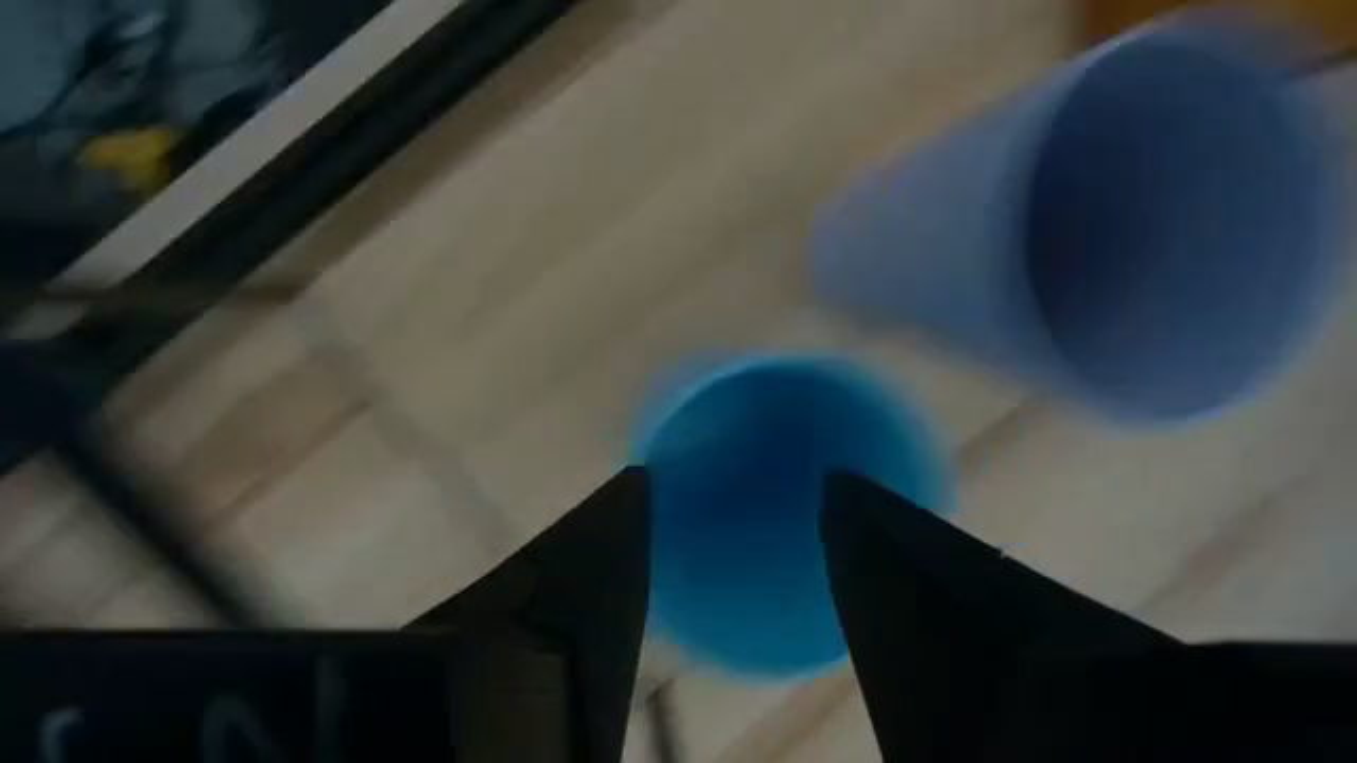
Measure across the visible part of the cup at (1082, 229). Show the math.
Physical span ≈ 7.0 cm
Opposite edges: (1011, 99), (1187, 418)
Span in pixels = √((1187 - 1011)² + (418 - 99)²) = 364 px
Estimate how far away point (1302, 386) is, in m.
0.338
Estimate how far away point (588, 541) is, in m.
0.077
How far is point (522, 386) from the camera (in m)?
0.242
